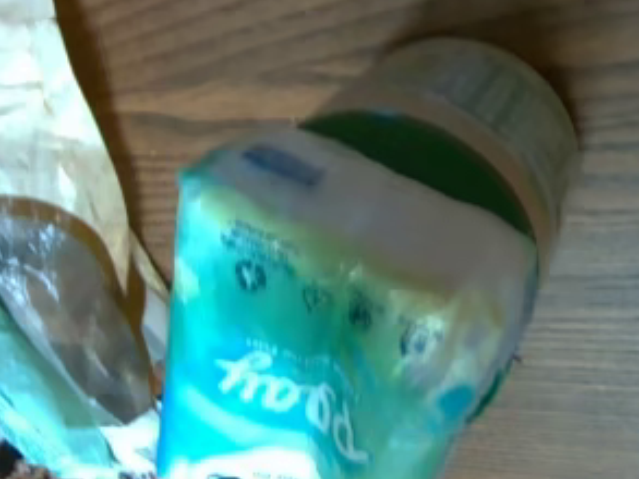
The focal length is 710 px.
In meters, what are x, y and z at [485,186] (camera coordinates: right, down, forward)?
(0.029, -0.009, 0.119)

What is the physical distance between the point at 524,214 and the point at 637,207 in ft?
0.256

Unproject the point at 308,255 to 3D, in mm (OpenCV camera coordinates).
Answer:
(-1, 2, 95)

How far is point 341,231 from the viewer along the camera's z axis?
96mm

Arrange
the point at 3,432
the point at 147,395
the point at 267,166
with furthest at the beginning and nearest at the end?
the point at 3,432, the point at 147,395, the point at 267,166

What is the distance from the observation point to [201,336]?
0.110 meters

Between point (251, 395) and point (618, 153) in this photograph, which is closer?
point (251, 395)

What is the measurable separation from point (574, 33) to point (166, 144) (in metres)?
0.139

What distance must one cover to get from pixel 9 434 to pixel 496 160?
0.253 m

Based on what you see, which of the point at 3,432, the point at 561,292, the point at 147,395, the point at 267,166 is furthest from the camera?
the point at 3,432

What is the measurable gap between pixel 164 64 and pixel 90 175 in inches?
1.78

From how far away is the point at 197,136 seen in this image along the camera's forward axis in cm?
24.1

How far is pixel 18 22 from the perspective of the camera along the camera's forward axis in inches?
8.83

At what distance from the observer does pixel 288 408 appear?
0.109 meters

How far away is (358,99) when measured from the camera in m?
0.137

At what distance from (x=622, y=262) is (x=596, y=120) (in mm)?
44

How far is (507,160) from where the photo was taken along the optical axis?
13.1 centimetres

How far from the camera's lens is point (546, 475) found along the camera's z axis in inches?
9.81

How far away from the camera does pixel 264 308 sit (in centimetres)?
10.1

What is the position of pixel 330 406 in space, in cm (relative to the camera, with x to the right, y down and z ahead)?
(0.2, 2.5, 10.5)

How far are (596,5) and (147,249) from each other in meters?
0.184

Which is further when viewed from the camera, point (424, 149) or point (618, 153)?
point (618, 153)

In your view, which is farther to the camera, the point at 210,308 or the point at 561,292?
the point at 561,292
